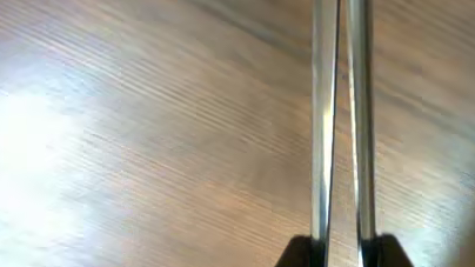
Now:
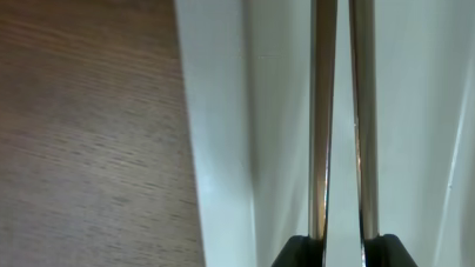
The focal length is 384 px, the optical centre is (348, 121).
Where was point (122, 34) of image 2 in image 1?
[436, 153]
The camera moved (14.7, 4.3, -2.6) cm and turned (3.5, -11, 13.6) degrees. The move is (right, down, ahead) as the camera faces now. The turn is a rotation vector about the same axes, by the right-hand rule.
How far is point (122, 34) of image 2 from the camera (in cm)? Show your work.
Same point in image 1: (436, 153)
Lens distortion: small
Corrected for the turn = (436, 153) rotated by (-3.5, 11, -13.6) degrees = (527, 147)
Shift in x = 527 - 122 = 405 px
Pixels from centre = 527 - 348 = 179 px
Depth = (focal length * move right - pixels from centre * move ahead) / shift = (384 * 14.7 - 179 * (-2.6)) / 405 = (5644.8 - (-465.4)) / 405 = 6110.2 / 405 = 15.1 cm
